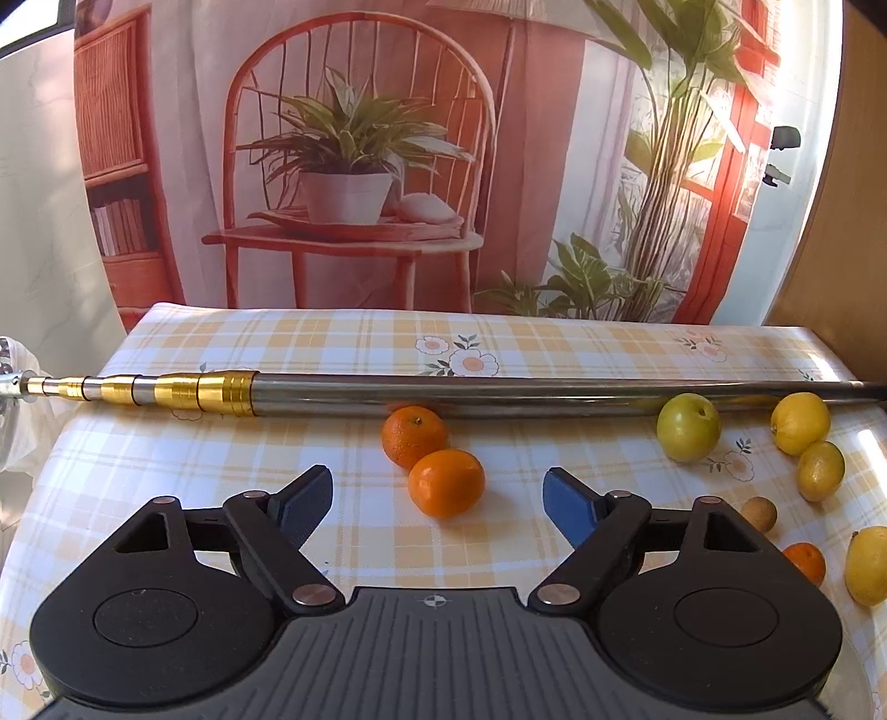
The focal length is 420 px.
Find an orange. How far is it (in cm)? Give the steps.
Position in the image: (448, 481)
Edge pixels: (412, 500), (481, 465)
Size in pixels = √((481 − 412)² + (500 − 465)²) = 77 px
Real size ≈ 3.9 cm
Depth = focal length × real size ÷ size in pixels = 420 × 3.9 ÷ 77 = 21.3 cm
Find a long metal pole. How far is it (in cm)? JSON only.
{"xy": [241, 393], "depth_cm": 24.4}
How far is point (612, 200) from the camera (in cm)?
58.0
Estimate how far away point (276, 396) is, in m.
0.25
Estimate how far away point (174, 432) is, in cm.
24.0
